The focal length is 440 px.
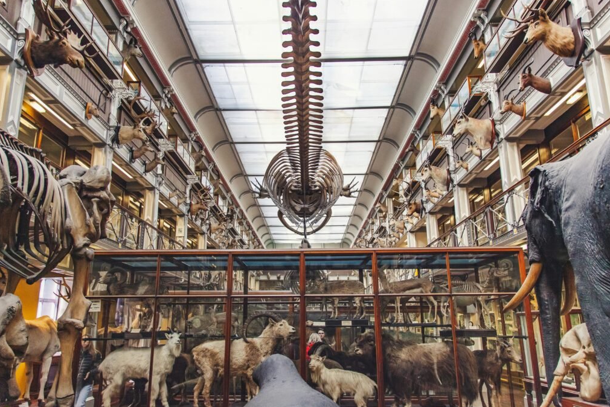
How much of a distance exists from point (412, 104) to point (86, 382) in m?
15.4

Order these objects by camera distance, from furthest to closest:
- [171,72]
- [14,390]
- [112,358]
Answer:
[171,72] → [112,358] → [14,390]

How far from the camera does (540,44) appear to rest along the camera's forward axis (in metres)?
9.35

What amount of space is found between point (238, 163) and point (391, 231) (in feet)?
30.0

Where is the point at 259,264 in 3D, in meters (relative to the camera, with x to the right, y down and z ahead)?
(-0.63, 0.84, 6.09)

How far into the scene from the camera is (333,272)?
6.11m

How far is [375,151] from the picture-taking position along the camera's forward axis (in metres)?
22.2

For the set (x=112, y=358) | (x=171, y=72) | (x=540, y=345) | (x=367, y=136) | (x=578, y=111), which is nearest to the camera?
(x=112, y=358)

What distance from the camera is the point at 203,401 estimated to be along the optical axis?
18.1 ft

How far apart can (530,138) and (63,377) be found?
10.9m

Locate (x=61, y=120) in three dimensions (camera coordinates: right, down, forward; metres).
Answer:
(-5.38, -1.83, 9.78)

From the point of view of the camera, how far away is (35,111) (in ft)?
31.5

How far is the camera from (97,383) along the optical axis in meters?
5.58

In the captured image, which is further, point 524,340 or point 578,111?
point 578,111

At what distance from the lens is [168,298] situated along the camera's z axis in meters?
5.85

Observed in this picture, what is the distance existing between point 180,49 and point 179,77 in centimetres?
159

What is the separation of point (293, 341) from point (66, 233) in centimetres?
320

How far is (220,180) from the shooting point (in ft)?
78.2

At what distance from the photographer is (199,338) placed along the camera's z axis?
5.77 m

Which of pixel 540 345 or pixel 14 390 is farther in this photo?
pixel 540 345

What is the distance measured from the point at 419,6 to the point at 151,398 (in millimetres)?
11964

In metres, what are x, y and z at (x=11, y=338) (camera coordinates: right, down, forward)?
(-1.68, 0.77, 2.54)

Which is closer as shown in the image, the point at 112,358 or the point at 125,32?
the point at 112,358
